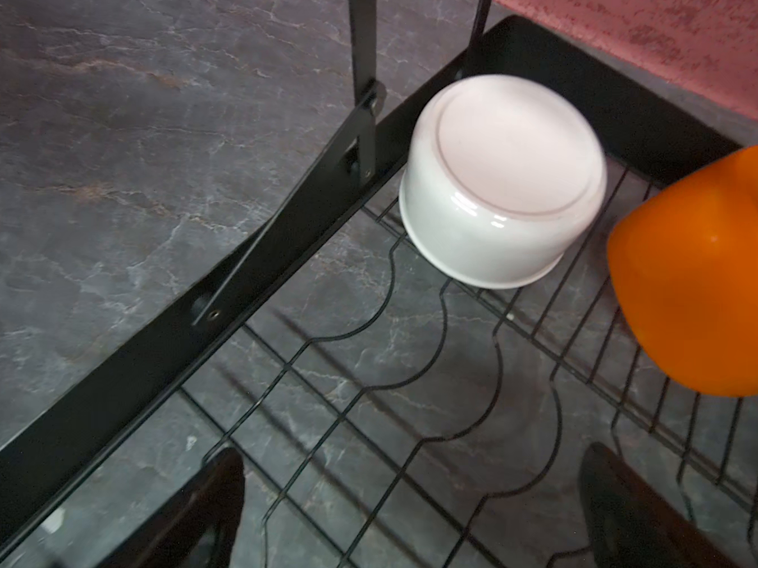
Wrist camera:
left/right + up/down from the gripper axis to the white bowl located at [502, 189]
A) right by 0.047 m, up by 0.033 m
B) left by 0.047 m, up by 0.033 m
C) right by 0.047 m, down by 0.033 m
D) left by 0.047 m, down by 0.033 m

A

how far ahead along the gripper direction is the white bowl located at [502, 189]
A) 0.358 m
B) 0.198 m
C) 0.110 m

C

